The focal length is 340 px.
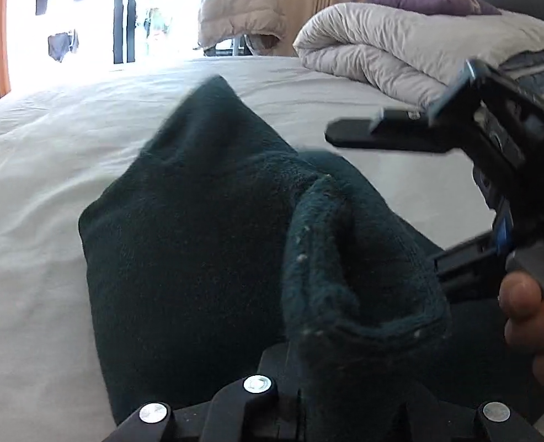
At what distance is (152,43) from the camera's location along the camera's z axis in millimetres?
2800

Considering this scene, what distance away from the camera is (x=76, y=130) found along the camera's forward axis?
0.578 m

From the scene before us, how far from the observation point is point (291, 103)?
0.749 metres

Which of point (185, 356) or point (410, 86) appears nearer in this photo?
point (185, 356)

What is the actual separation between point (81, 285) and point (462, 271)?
0.301m

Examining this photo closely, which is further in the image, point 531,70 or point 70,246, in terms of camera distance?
point 531,70

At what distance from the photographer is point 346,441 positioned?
6.3 centimetres

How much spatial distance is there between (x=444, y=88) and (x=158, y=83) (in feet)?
2.633

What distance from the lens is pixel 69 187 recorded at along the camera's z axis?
397mm

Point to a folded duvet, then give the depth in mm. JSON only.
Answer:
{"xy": [422, 40], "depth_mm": 794}

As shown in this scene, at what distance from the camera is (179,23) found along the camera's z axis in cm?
274.7

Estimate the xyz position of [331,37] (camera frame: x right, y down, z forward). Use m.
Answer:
(0.202, -0.690, 1.143)

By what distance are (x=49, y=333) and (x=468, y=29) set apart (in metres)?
1.066

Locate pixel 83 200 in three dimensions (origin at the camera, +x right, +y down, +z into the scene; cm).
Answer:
(-23.2, -2.6, 37.3)

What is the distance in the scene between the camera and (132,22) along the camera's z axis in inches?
72.64

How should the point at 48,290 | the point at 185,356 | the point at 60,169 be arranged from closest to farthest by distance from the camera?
the point at 185,356
the point at 48,290
the point at 60,169

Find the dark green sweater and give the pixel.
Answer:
(191, 260)

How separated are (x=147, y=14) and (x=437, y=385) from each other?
11.350 feet

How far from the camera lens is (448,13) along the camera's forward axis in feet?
2.700
